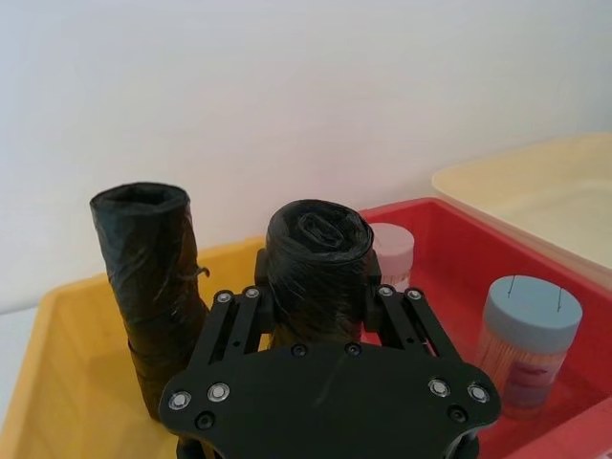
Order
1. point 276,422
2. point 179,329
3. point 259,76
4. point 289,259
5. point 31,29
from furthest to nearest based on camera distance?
point 259,76 → point 31,29 → point 179,329 → point 289,259 → point 276,422

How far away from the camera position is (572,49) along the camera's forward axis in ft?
1.598

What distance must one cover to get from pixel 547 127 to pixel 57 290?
0.626 meters

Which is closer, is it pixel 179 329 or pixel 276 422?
pixel 276 422

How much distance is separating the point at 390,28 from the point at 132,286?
1.161 feet

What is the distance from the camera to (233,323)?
148mm

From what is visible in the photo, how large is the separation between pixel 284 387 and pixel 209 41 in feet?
1.018

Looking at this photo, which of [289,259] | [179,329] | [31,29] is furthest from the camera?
[31,29]

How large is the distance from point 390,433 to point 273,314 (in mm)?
80

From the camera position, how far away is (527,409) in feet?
0.763

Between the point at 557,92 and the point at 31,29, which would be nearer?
the point at 31,29

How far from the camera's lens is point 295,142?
39.8cm

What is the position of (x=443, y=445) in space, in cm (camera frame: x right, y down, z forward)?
(3.1, 4.9, 8.5)

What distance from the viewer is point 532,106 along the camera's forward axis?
0.510 m

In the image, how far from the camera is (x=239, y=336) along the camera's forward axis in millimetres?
138

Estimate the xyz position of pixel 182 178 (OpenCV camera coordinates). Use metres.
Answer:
(-0.117, -0.050, 0.357)

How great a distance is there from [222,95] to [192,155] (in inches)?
2.44

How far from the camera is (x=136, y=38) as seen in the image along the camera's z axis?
0.296m

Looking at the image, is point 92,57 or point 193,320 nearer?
point 193,320

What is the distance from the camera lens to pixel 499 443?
225 millimetres

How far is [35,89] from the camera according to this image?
282 millimetres

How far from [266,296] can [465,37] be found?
1.346 ft

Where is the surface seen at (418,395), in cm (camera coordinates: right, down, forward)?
(3.0, 4.3, 9.8)
